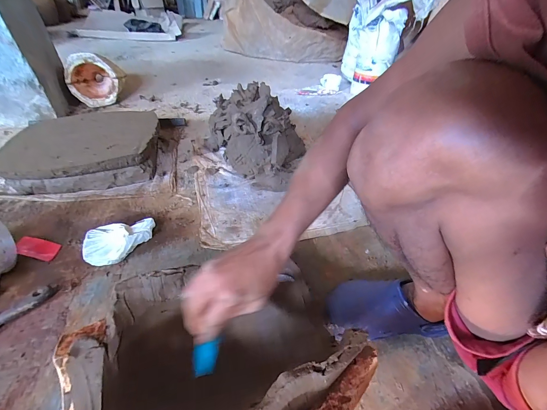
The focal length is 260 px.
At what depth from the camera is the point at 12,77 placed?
93.4 centimetres

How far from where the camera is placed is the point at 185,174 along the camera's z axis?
83.6 centimetres

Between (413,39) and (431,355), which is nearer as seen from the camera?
(431,355)

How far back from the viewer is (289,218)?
35.0 centimetres

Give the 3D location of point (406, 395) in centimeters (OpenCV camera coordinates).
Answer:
(21.1, 30.2, 42.0)

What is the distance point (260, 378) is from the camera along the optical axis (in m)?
0.387

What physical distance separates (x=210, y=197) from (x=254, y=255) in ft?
1.477

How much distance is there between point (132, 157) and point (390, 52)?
1324 mm

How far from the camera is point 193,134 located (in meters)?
1.010

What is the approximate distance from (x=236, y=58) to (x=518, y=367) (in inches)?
83.23

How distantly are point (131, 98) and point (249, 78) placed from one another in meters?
0.912

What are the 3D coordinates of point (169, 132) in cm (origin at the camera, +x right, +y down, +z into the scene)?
(-40.0, -28.0, 101.8)

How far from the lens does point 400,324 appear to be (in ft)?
1.479

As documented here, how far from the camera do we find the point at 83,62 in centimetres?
111.5

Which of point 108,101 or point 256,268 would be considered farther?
point 108,101

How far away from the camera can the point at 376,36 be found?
50.29 inches

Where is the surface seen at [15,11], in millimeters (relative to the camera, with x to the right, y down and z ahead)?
(-843, -633, 864)

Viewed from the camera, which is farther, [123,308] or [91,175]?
[91,175]

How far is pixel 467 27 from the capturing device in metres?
0.172

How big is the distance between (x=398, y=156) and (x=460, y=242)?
9.1 cm

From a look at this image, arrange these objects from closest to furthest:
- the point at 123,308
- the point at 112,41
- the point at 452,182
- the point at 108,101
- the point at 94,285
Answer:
the point at 452,182 → the point at 123,308 → the point at 94,285 → the point at 108,101 → the point at 112,41

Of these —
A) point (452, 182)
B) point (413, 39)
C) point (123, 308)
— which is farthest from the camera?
point (413, 39)

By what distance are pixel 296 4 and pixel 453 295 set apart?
1998 mm
